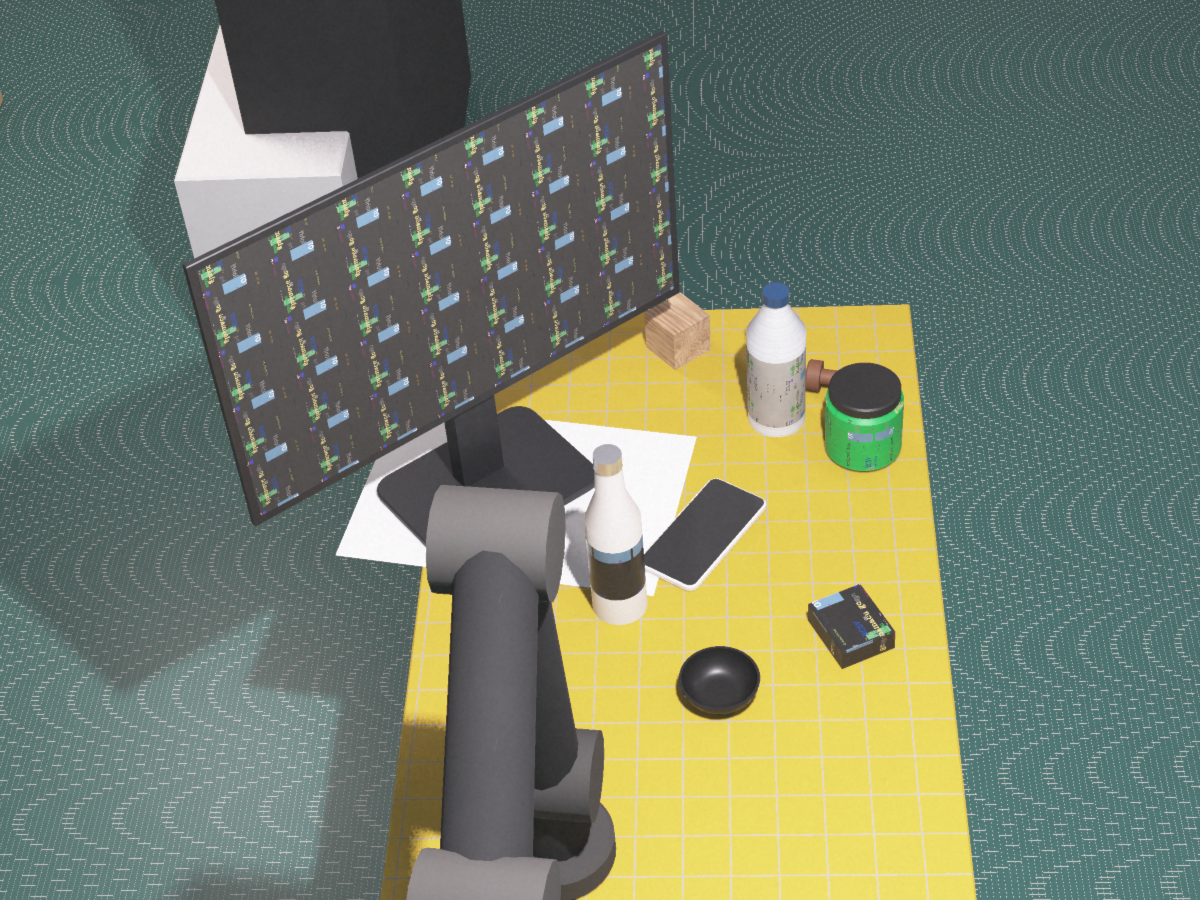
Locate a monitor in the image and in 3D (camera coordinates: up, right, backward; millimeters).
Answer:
(445,295), at (162, -162, -2157)

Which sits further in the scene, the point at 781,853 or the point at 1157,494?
the point at 1157,494

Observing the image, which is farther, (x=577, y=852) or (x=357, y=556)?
(x=357, y=556)

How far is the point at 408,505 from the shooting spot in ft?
7.722

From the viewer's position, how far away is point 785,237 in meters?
3.682

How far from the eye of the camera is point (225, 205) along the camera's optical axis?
3.243m

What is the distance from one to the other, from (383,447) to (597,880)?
1.768 ft

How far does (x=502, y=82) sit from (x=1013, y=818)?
194.3 cm

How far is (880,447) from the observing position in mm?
2329

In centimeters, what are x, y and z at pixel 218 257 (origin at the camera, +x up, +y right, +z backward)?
(18.2, -36.0, -193.9)

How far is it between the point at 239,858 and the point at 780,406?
102.7cm

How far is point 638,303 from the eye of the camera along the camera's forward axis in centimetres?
236.1

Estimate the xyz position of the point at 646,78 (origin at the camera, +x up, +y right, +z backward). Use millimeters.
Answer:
(391, 49, -2165)

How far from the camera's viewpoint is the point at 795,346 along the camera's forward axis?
231.7 cm

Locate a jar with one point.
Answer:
(864, 416)

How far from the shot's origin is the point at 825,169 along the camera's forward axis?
381.5 cm

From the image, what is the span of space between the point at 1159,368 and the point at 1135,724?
74.4 cm

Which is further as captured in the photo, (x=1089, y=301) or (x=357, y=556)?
(x=1089, y=301)

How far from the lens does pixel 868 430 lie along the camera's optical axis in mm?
2306
